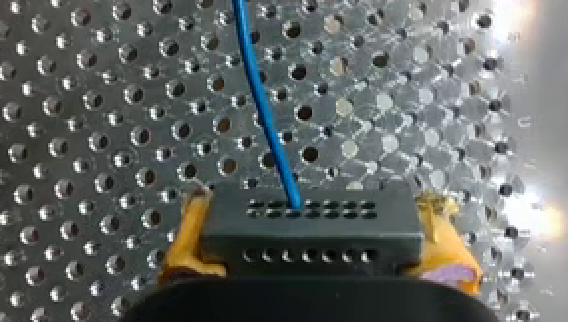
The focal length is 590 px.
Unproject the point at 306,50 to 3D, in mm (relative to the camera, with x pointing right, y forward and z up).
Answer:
(11, 293, 54)

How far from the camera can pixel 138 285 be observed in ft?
0.978

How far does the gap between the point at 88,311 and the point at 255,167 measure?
10.9cm

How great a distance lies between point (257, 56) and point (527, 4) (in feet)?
0.437

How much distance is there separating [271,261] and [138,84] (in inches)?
8.08

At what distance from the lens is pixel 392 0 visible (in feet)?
0.952

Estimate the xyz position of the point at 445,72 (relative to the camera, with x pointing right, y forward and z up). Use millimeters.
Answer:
(79, 288, 43)

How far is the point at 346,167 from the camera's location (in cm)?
29.0

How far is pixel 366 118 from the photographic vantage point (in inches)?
11.42

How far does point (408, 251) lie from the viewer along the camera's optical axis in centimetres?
11.1

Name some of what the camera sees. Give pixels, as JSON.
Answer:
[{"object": "blue cable", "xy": [253, 84]}, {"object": "connector", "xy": [302, 219]}]

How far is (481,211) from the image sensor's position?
0.284 metres

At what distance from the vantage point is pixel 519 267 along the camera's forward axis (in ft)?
0.920

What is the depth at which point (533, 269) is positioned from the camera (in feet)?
0.918

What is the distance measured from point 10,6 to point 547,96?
266mm

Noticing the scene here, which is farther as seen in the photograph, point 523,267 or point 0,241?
point 0,241
